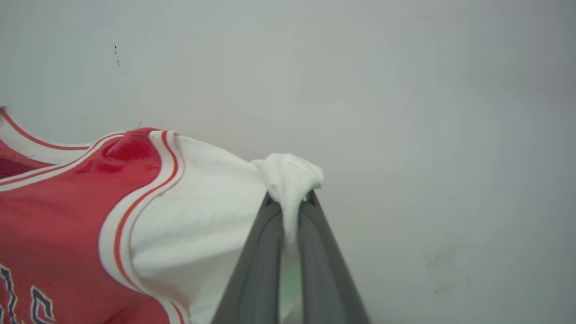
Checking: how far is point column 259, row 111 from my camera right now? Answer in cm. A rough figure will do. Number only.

41

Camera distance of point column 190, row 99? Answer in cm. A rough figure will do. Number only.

42

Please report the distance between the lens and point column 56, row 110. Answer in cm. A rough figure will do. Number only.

45

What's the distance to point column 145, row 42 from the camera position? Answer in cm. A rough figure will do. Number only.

39

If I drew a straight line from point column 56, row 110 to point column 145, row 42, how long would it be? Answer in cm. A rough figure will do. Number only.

26

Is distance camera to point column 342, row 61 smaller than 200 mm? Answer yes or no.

no

